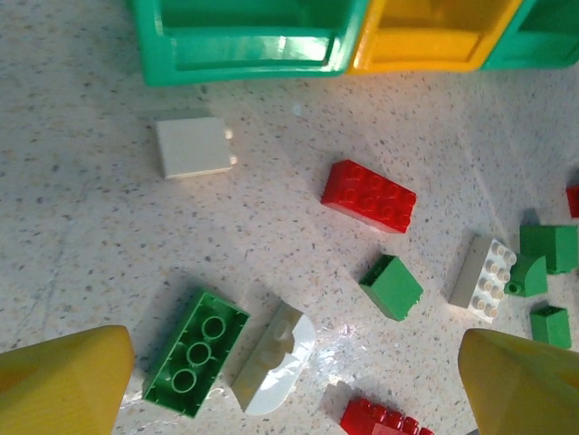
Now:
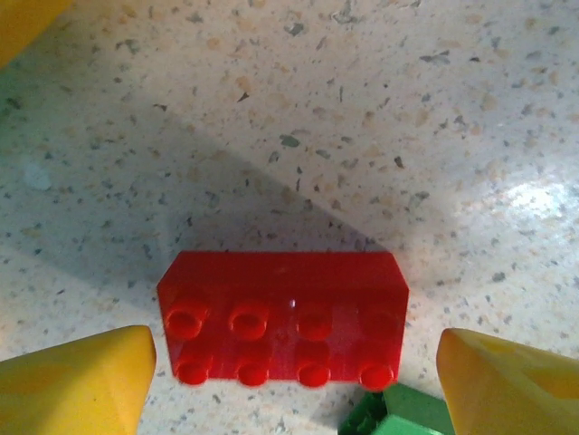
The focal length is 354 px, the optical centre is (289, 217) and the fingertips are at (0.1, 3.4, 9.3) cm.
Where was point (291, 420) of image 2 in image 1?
[341, 270]
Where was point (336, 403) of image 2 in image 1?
[362, 265]
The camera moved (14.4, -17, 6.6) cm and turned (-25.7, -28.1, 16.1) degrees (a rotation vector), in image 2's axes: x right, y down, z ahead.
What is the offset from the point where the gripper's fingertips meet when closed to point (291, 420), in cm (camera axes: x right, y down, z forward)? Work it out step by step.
In image 1: (341, 270)
Lens distortion: small
Without the rotation = (341, 270) rotated by (25.7, 28.1, -16.1) degrees = (551, 46)
Shift in y = 46 - 420 = -374 px
Pixels from centre = 46 - 217 = -171 px
Depth = (focal length · move down - pixels from centre · move ahead) / shift = (354 · (-17) - (-171) · 6.6) / (-374) = (-6018 - (-1128.6)) / (-374) = -4889.4 / (-374) = 13.1 cm
Right of the camera = (x - centre x) · depth / focal length = (291 - 289) · 13.1 / 354 = 0.1 cm
Down from the camera = (y - centre y) · depth / focal length = (420 - 217) · 13.1 / 354 = 7.5 cm
Offset = (right, down, depth) - fingertips = (0.1, 7.5, 13.1) - (0.1, 3.4, 9.3) = (0.0, 4.1, 3.8) cm
Between the fingers? no
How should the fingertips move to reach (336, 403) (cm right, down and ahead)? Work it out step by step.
In image 1: (362, 265)
Lens distortion: small
Without the rotation = (362, 265) rotated by (25.7, 28.1, -16.1) degrees = (586, 28)
Shift in y = 28 - 403 = -375 px
Pixels from centre = 28 - 217 = -189 px
Depth = (focal length · move down - pixels from centre · move ahead) / shift = (354 · (-17) - (-189) · 6.6) / (-375) = (-6018 - (-1247.4)) / (-375) = -4770.6 / (-375) = 12.7 cm
Right of the camera = (x - centre x) · depth / focal length = (336 - 289) · 12.7 / 354 = 1.7 cm
Down from the camera = (y - centre y) · depth / focal length = (403 - 217) · 12.7 / 354 = 6.7 cm
Offset = (right, down, depth) - fingertips = (1.7, 6.7, 12.7) - (0.1, 3.4, 9.3) = (1.6, 3.3, 3.4) cm
Between the fingers? no
